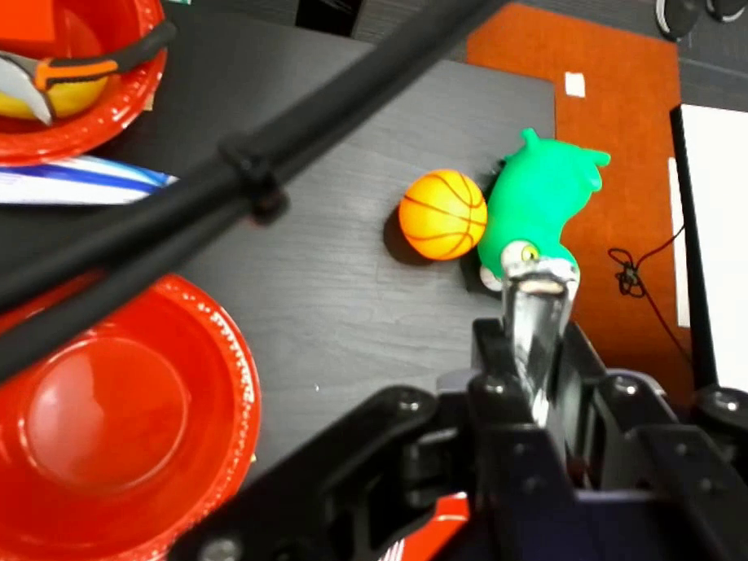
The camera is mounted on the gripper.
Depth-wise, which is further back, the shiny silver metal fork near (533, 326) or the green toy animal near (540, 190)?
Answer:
The green toy animal
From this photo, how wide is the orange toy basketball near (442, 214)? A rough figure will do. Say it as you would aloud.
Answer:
Six centimetres
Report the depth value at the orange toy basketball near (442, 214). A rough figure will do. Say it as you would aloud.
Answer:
Forty-one centimetres
